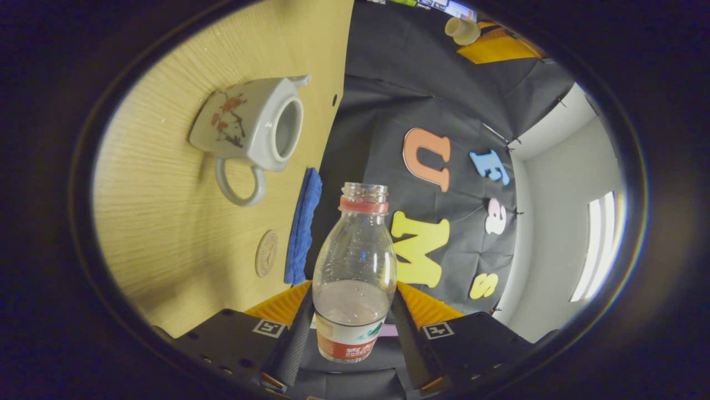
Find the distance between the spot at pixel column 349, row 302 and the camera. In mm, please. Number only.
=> 99
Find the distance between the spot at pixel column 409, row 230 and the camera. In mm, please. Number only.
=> 745
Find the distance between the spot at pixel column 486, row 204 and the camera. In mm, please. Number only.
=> 899
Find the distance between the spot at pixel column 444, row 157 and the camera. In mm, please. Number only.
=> 872
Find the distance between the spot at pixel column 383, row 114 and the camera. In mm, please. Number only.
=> 813
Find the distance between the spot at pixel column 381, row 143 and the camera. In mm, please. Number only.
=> 783
